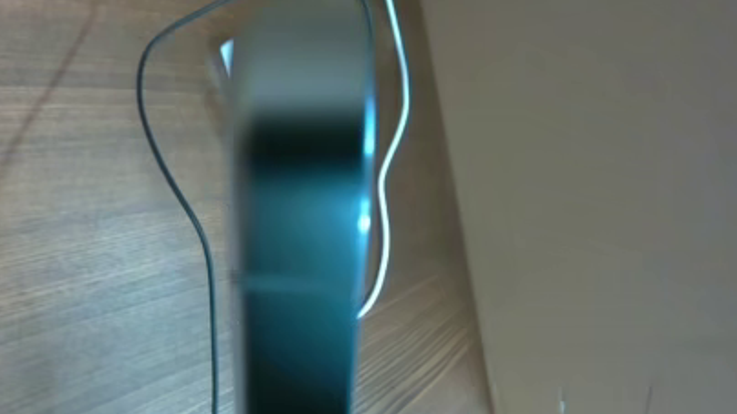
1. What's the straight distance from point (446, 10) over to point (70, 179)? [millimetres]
682
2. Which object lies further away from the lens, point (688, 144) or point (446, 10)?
point (446, 10)
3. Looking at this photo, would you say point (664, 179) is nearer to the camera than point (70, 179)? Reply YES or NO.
NO
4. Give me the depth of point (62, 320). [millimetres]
392
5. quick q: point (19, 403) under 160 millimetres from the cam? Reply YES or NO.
NO
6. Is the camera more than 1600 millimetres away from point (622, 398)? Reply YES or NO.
NO
